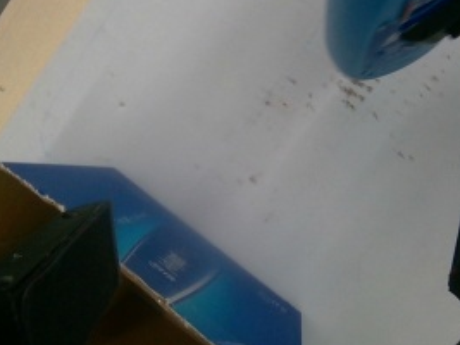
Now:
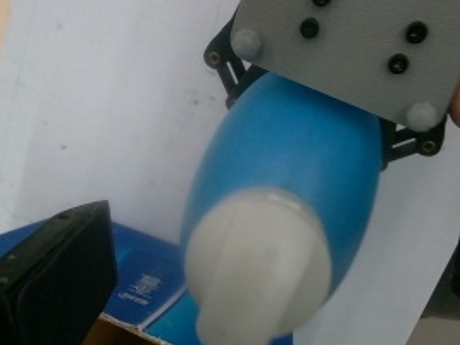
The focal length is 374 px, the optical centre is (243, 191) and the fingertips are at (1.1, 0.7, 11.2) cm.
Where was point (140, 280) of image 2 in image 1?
[168, 256]
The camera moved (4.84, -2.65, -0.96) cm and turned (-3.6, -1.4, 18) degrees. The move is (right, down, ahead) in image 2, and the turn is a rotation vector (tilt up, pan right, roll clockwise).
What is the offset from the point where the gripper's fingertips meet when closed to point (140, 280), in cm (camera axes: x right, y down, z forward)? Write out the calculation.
In image 1: (168, 256)
Lens distortion: small
With the camera's turn undone = (168, 256) rotated by (3.6, 1.4, -18) degrees = (198, 250)
Shift in x = 198 − 140 = 58 px
Pixels from centre = 198 − 243 = -45 px
Depth = (focal length × move right − pixels from centre × move ahead) ÷ shift = (374 × 4.84 − (-45) × (-0.96)) ÷ 58 = (1810.16 − 43.2) ÷ 58 = 1766.96 ÷ 58 = 30.5 cm
Right of the camera = (x − centre x) × depth ÷ focal length = (140 − 243) × 30.5 ÷ 374 = -8.4 cm
Down from the camera = (y − centre y) × depth ÷ focal length = (280 − 191) × 30.5 ÷ 374 = 7.3 cm
Offset = (right, down, depth) − fingertips = (-8.4, 7.3, 30.5) − (1.1, 0.7, 11.2) = (-9.5, 6.6, 19.3) cm
Is that point where the fingertips would close? no
